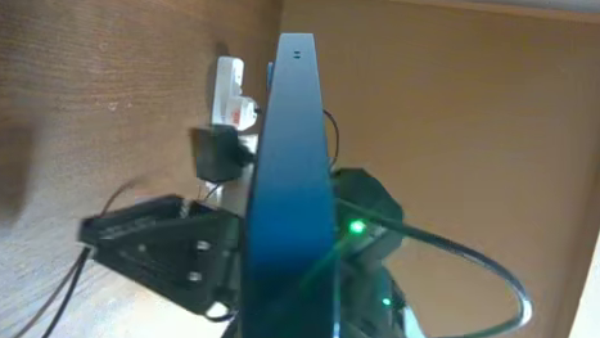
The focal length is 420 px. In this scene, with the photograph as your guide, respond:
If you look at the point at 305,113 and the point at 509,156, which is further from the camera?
the point at 509,156

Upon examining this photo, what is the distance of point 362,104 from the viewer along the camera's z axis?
97.8 cm

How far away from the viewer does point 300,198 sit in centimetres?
6.9

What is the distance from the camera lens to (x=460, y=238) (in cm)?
99.0

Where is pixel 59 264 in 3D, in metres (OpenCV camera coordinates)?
(-0.199, 0.079, 0.346)

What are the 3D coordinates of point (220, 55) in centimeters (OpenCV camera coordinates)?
(-12.0, -17.1, 62.7)

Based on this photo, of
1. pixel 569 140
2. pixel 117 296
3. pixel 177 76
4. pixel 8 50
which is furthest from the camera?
pixel 569 140

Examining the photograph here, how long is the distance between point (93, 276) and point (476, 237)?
33.50 inches

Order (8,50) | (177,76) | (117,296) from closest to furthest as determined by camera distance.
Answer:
(8,50), (117,296), (177,76)

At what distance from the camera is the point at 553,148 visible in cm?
92.9

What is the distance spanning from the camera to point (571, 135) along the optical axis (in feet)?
3.018

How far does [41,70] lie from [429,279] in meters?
0.944

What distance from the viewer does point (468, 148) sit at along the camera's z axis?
0.955 m

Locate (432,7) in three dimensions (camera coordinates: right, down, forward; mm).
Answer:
(299, -366, 933)

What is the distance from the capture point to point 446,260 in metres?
1.005

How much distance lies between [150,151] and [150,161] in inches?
0.48

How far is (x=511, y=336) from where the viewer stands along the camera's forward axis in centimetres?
101.6

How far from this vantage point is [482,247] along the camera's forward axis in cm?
98.7

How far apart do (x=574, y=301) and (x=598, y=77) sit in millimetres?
516

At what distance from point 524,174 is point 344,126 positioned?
0.424m

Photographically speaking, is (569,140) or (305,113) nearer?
(305,113)

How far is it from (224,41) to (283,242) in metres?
0.618

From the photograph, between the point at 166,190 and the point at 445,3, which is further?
the point at 445,3
